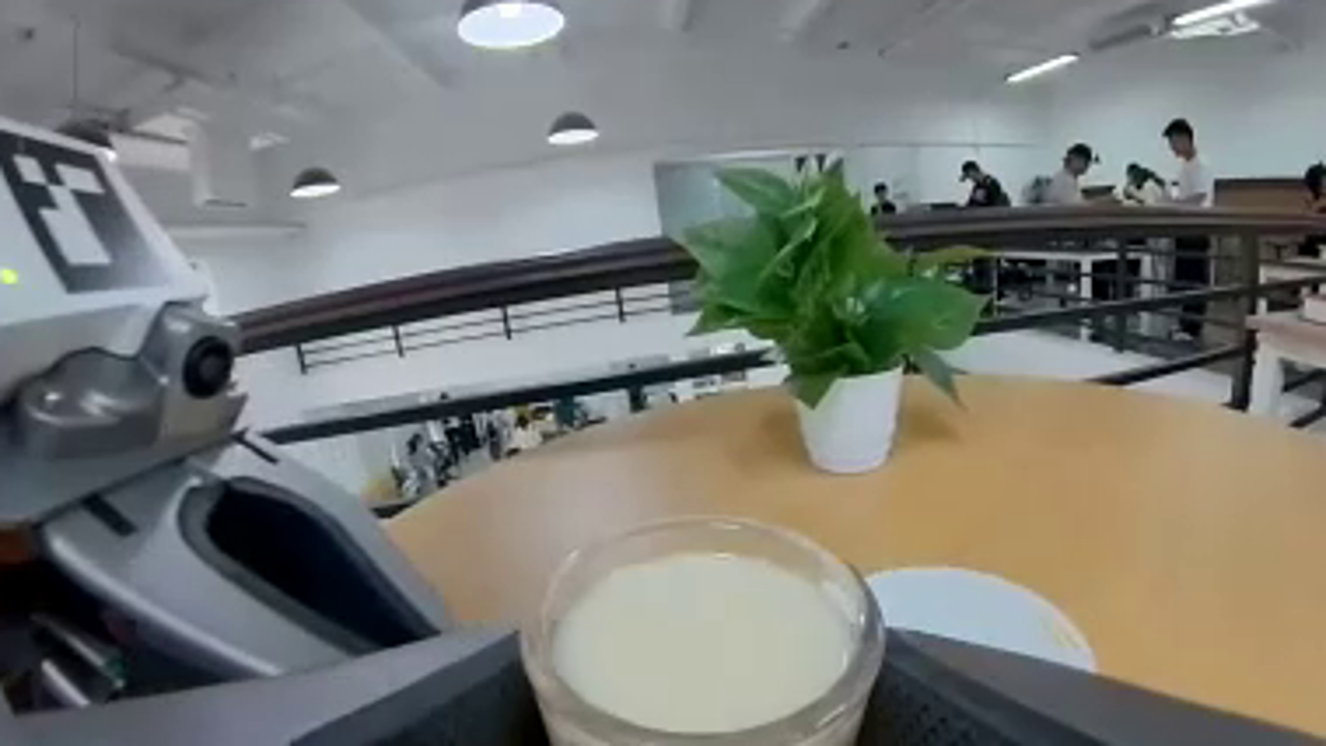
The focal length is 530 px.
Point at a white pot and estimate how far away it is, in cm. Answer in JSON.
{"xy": [851, 429], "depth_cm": 45.9}
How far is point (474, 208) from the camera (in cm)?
517.5
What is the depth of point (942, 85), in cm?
535.3
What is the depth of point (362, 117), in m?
4.56
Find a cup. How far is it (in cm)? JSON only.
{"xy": [704, 660], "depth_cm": 7.4}
